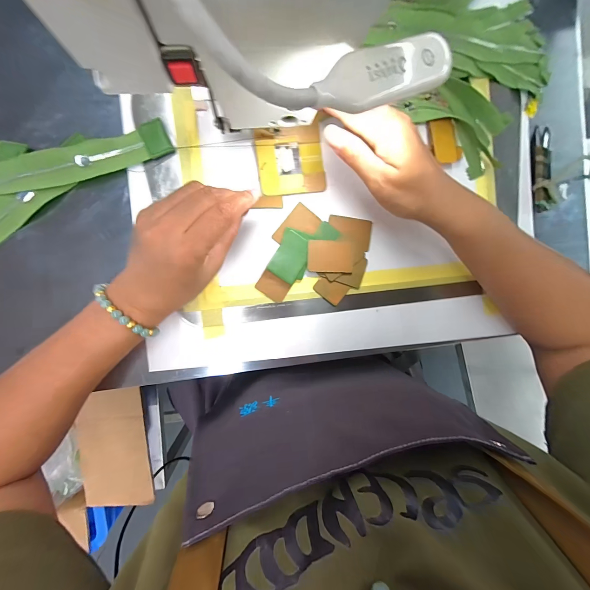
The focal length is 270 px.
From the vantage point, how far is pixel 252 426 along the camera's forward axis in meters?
0.230

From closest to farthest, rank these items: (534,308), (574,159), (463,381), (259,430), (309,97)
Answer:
(309,97)
(259,430)
(534,308)
(574,159)
(463,381)

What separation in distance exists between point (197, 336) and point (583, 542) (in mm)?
317

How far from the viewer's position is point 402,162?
219 mm

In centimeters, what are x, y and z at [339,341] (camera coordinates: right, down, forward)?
(5.3, 5.4, 31.5)

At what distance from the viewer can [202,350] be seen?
29.7 centimetres

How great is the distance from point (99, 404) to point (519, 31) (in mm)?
766

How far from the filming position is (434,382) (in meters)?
0.674

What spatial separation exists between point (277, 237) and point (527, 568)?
298 mm

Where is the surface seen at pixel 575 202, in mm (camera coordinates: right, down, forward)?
(357, -118, 341)

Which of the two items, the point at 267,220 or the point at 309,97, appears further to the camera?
the point at 267,220

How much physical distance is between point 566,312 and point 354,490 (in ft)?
0.869

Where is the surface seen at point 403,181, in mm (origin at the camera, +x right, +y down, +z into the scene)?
(91, -94, 223)

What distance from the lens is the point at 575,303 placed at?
0.254m

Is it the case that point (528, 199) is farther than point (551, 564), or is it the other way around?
point (528, 199)

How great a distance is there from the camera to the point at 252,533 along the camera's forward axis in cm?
17.3

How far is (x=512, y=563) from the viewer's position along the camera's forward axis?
14.7 centimetres

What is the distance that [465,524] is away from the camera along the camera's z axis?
0.538ft

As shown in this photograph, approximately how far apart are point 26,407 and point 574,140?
2.154ft

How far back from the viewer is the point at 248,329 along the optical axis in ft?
1.015

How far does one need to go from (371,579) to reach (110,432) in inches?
17.96

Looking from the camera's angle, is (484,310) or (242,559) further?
(484,310)

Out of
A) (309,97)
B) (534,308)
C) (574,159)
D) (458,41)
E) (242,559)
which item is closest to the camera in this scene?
(309,97)
